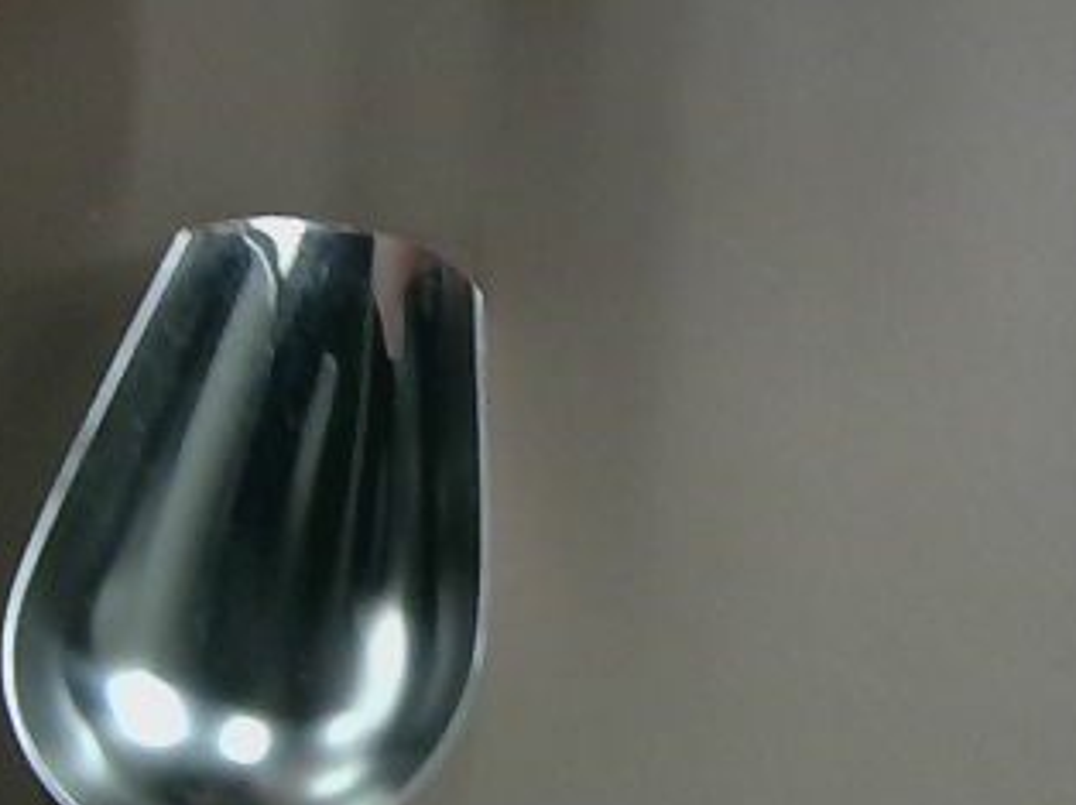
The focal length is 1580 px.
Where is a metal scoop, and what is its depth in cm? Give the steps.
Position in the image: (245, 625)
Edge pixels: (4, 637), (424, 777)
Size in the image = sqrt((424 - 4)^2 + (777 - 637)^2) = 443 px
Physical size ≈ 9.5 cm
Depth = focal length * physical size / size in the image = 1580 * 9.5 / 443 = 33.9 cm
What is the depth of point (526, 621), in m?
0.376
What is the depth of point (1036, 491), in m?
0.396
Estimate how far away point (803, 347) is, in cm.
39.2
